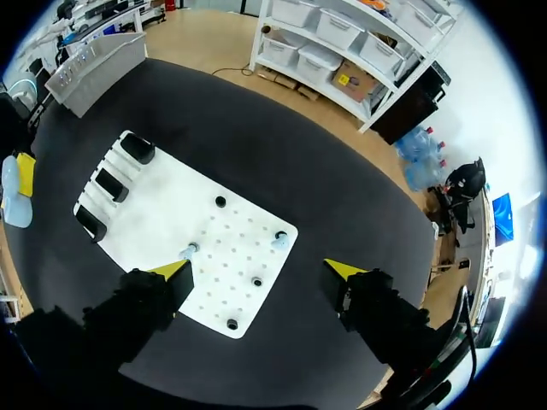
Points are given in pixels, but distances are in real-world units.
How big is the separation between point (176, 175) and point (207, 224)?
7.4 cm

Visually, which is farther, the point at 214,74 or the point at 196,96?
the point at 214,74

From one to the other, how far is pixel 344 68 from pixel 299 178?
1408mm

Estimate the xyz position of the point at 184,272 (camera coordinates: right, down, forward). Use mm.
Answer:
(-45, 41, 90)

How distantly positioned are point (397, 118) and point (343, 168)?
1523 millimetres

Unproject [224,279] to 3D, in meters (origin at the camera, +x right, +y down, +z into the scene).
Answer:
(-0.043, 0.090, 0.186)

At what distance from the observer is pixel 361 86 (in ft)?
3.603

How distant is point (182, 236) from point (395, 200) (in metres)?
0.353

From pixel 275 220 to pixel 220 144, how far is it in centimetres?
12.7

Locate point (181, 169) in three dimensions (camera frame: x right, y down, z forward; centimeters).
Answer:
(-10.2, -3.8, 21.0)

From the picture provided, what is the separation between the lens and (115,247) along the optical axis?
6.51 inches

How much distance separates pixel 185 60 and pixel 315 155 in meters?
1.870

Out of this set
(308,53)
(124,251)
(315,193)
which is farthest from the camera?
(308,53)

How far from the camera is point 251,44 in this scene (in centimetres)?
149.9

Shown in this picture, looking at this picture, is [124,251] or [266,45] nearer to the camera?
[124,251]

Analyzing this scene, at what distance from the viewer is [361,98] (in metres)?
1.193

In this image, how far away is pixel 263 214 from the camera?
215mm

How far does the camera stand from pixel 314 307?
19.8cm

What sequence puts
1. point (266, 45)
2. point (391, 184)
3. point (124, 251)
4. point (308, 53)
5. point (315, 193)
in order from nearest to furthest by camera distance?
point (124, 251) → point (315, 193) → point (391, 184) → point (308, 53) → point (266, 45)

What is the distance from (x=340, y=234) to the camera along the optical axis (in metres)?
0.232

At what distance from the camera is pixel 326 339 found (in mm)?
186

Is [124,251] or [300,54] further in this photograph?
[300,54]

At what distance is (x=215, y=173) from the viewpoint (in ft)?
0.735
